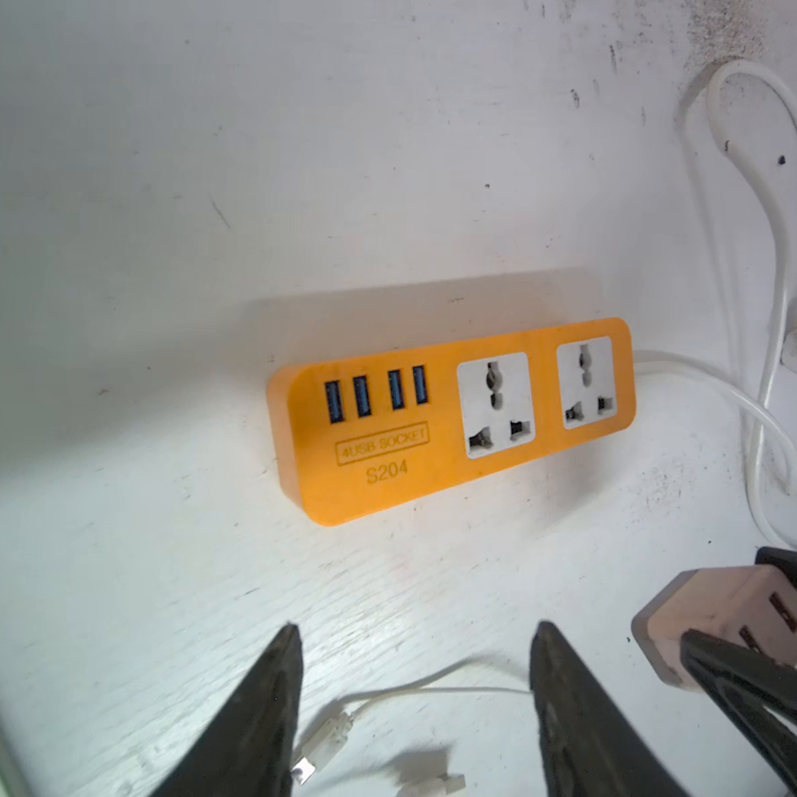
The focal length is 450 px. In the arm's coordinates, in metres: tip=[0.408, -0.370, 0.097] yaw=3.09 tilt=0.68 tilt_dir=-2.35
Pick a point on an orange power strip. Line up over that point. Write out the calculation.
Orange power strip: pixel (395, 425)
Where the gripper would land: (317, 540)
Gap right in the image ≈ 0.018 m
Gap up in the image ≈ 0.042 m
Image right, in the arm's axes = (cos(yaw), sin(yaw)) = (cos(3.09), sin(3.09)) = (-0.999, 0.052)
Image up, in the arm's axes = (-sin(yaw), cos(yaw)) = (-0.052, -0.999)
Move = gap right × image right + gap up × image up = 0.018 × (-0.999, 0.052) + 0.042 × (-0.052, -0.999) = (-0.020, -0.041) m
New position = tip + move = (0.408, -0.370) + (-0.020, -0.041) = (0.388, -0.411) m
Distance to move = √((-0.020)² + (-0.041)²) = 0.046 m
Lined up already (within 0.02 m)? 0.046 ≥ 0.02, so no
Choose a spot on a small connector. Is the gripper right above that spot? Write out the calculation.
Small connector: pixel (324, 744)
Where the gripper would land: (317, 540)
Gap right in the image ≈ 0.002 m
Gap up in the image ≈ -0.070 m
Image right, in the arm's axes = (cos(yaw), sin(yaw)) = (cos(3.09), sin(3.09)) = (-0.999, 0.052)
Image up, in the arm's axes = (-sin(yaw), cos(yaw)) = (-0.052, -0.999)
Move = gap right × image right + gap up × image up = 0.002 × (-0.999, 0.052) + (-0.070) × (-0.052, -0.999) = (0.002, 0.070) m
New position = tip + move = (0.408, -0.370) + (0.002, 0.070) = (0.410, -0.300) m
Distance to move = √(0.002² + 0.070²) = 0.070 m
Lined up (within 0.02 m)? 0.070 ≥ 0.02, so no
